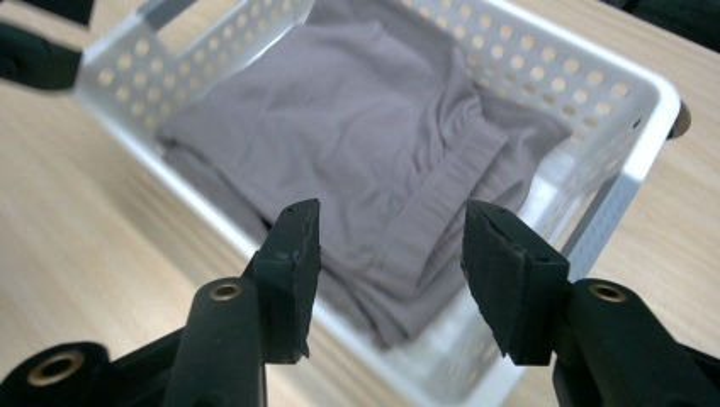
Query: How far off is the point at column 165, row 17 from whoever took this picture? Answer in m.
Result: Close to 0.241 meters.
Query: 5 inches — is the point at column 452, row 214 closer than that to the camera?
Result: No
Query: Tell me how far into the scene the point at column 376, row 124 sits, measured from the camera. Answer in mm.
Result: It's 269 millimeters away.
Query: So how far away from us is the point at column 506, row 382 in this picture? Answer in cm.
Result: That's 14.9 centimeters.
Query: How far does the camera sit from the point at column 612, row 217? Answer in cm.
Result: Close to 17.1 centimeters.
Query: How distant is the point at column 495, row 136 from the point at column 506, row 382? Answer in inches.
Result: The distance is about 6.1 inches.
